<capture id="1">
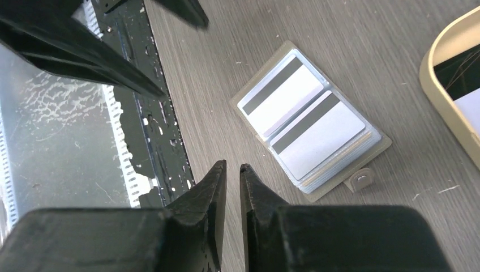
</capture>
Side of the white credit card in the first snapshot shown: right.
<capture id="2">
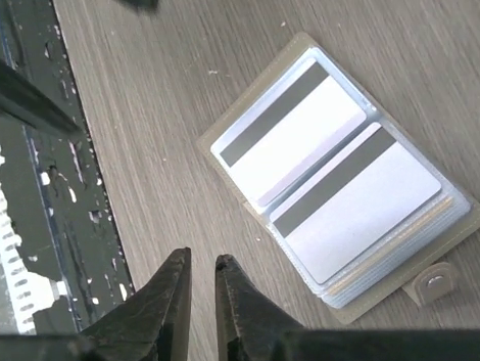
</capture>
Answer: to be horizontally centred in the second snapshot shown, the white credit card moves left.
